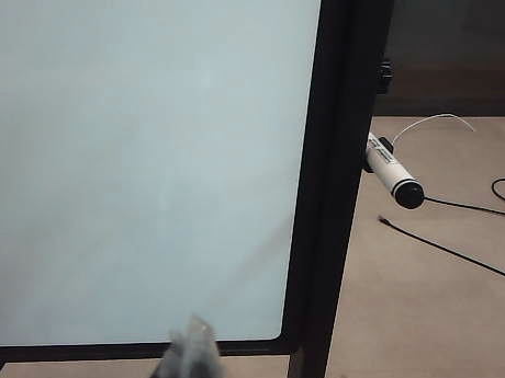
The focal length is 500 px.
Question: Please report the left/right offset of the whiteboard at (96, 114) from the gripper.
Options: right: 7.7 cm | left: 7.7 cm
Answer: left: 7.7 cm

Question: How far away along the pointing direction is the whiteboard at (96, 114) from the gripper fingertips?
Options: 64.1 cm | 11.4 cm | 36.0 cm | 20.3 cm
Answer: 20.3 cm

Question: Along the gripper's pointing direction, would the white cylinder at (393, 173) lie beyond a 8.2 cm advance?
Options: No | Yes
Answer: Yes

Question: Looking down from my wrist, is the white cylinder at (393, 173) off to my left?
Options: Yes | No
Answer: No

